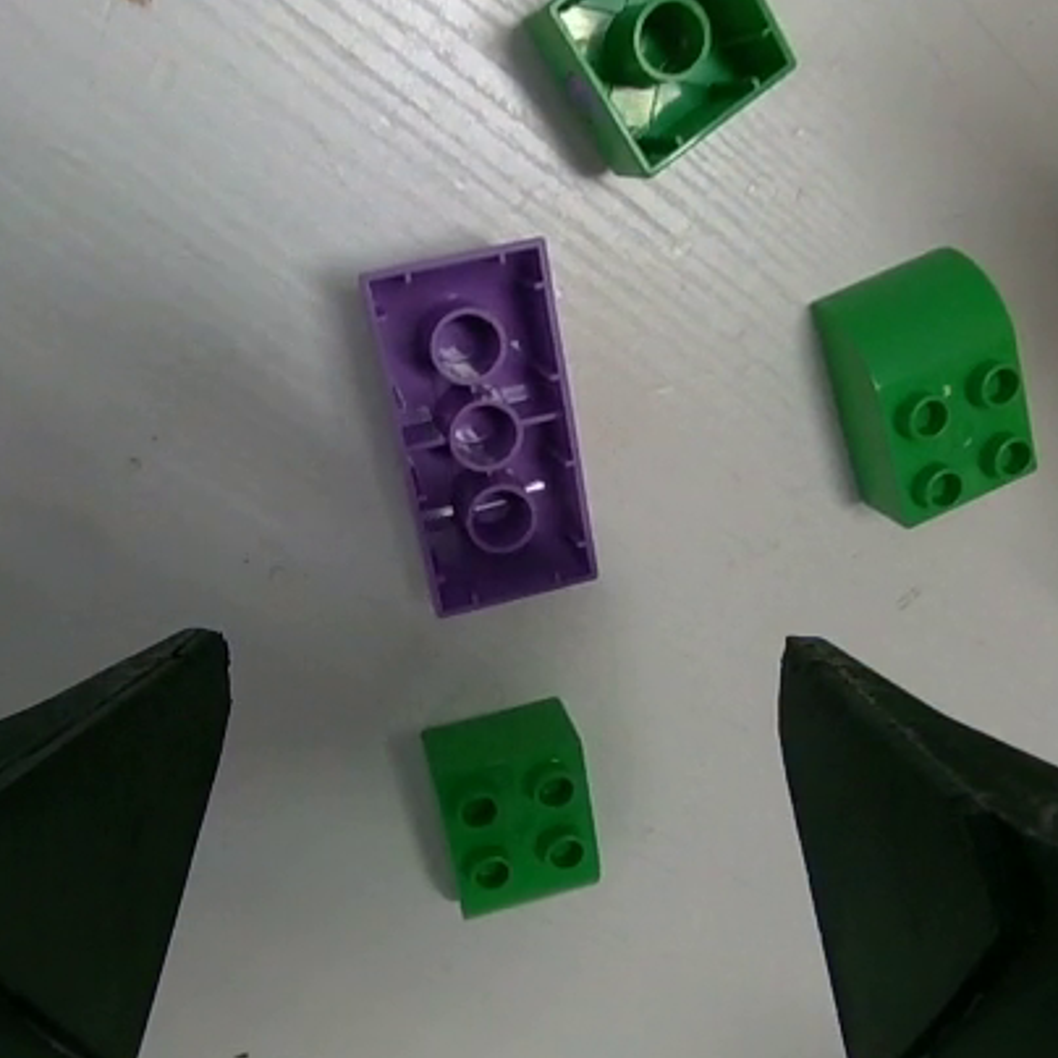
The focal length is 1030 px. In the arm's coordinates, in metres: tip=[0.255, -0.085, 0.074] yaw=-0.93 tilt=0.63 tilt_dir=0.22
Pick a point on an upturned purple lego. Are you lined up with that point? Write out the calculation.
Upturned purple lego: at (485, 459)
Going straight down, the gripper lands at: (441, 562)
Offset right in the image ≈ 0.008 m
Offset up in the image ≈ 0.019 m
Image right, in the arm's axes = (cos(yaw), sin(yaw)) = (cos(-0.93), sin(-0.93)) = (0.598, -0.802)
Image up, in the arm's axes = (-sin(yaw), cos(yaw)) = (0.802, 0.598)
Move = offset right × image right + offset up × image up = 0.008 × (0.598, -0.802) + 0.019 × (0.802, 0.598) = (0.020, 0.005) m
New position = tip + move = (0.255, -0.085) + (0.020, 0.005) = (0.275, -0.080) m
Distance to move = √(0.020² + 0.005²) = 0.021 m
Lined up (within 0.02 m)? 0.021 ≥ 0.02, so no
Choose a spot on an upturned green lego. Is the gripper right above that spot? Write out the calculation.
Upturned green lego: at (666, 37)
Going straight down, the gripper lands at: (441, 562)
Offset right in the image ≈ 0.043 m
Offset up in the image ≈ 0.090 m
Image right, in the arm's axes = (cos(yaw), sin(yaw)) = (cos(-0.93), sin(-0.93)) = (0.598, -0.802)
Image up, in the arm's axes = (-sin(yaw), cos(yaw)) = (0.802, 0.598)
Move = offset right × image right + offset up × image up = 0.043 × (0.598, -0.802) + 0.090 × (0.802, 0.598) = (0.098, 0.019) m
New position = tip + move = (0.255, -0.085) + (0.098, 0.019) = (0.353, -0.066) m
Distance to move = √(0.098² + 0.019²) = 0.100 m
Lined up (within 0.02 m)? 0.100 ≥ 0.02, so no
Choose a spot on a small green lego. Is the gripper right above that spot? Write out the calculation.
Small green lego: at (511, 807)
Going straight down, the gripper lands at: (441, 562)
Offset right in the image ≈ 0.014 m
Offset up in the image ≈ -0.057 m
Image right, in the arm's axes = (cos(yaw), sin(yaw)) = (cos(-0.93), sin(-0.93)) = (0.598, -0.802)
Image up, in the arm's axes = (-sin(yaw), cos(yaw)) = (0.802, 0.598)
Move = offset right × image right + offset up × image up = 0.014 × (0.598, -0.802) + (-0.057) × (0.802, 0.598) = (-0.037, -0.045) m
New position = tip + move = (0.255, -0.085) + (-0.037, -0.045) = (0.218, -0.130) m
Distance to move = √((-0.037)² + (-0.045)²) = 0.058 m
Lined up (within 0.02 m)? 0.058 ≥ 0.02, so no
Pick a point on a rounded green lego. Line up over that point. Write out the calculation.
Rounded green lego: at (925, 388)
Going straight down, the gripper lands at: (441, 562)
Offset right in the image ≈ 0.097 m
Offset up in the image ≈ 0.028 m
Image right, in the arm's axes = (cos(yaw), sin(yaw)) = (cos(-0.93), sin(-0.93)) = (0.598, -0.802)
Image up, in the arm's axes = (-sin(yaw), cos(yaw)) = (0.802, 0.598)
Move = offset right × image right + offset up × image up = 0.097 × (0.598, -0.802) + 0.028 × (0.802, 0.598) = (0.080, -0.061) m
New position = tip + move = (0.255, -0.085) + (0.080, -0.061) = (0.335, -0.146) m
Distance to move = √(0.080² + (-0.061)²) = 0.101 m
Lined up already (within 0.02 m)? 0.101 ≥ 0.02, so no
